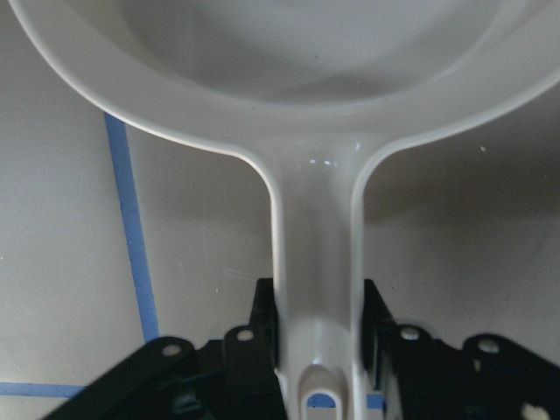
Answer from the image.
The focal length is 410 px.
which is nearer, the spot at pixel (302, 327) or the spot at pixel (151, 168)
1: the spot at pixel (302, 327) 2: the spot at pixel (151, 168)
1: the spot at pixel (302, 327)
If I'm looking through this camera, how far away is the spot at pixel (359, 104)?
1: 1100mm 2: 337mm 3: 609mm 4: 186mm
4: 186mm
How far would I have to move to get from the spot at pixel (359, 104) to the spot at pixel (246, 358) in a straight line?
1: 127mm 2: 69mm
1: 127mm
Give me the range from the camera to the spot at pixel (247, 256).
1: 124mm 2: 368mm 3: 634mm 4: 214mm
4: 214mm
From the camera, how far is the spot at pixel (236, 388)?
1: 91mm 2: 45mm
1: 91mm
What's the z-distance of the spot at pixel (248, 358) from the camera?
1: 103mm 2: 172mm 3: 62mm 4: 37mm
1: 103mm
